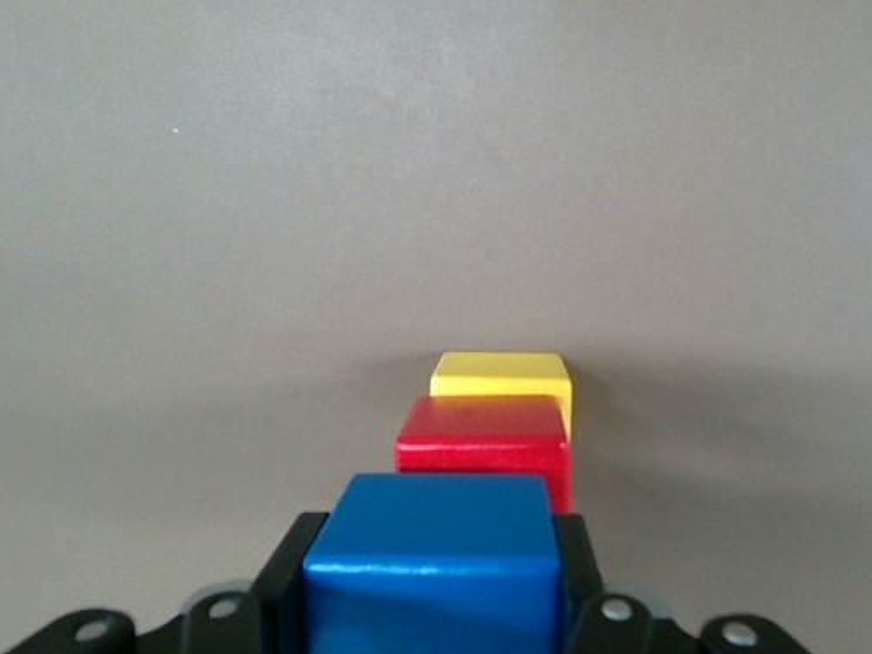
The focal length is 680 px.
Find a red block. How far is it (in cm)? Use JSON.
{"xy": [452, 433], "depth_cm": 19.7}
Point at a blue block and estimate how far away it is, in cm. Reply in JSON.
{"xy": [428, 569], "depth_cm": 13.0}
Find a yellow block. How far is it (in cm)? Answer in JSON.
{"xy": [463, 374], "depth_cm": 24.3}
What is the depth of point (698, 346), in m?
0.282
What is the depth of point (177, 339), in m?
0.288
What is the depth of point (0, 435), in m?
0.296
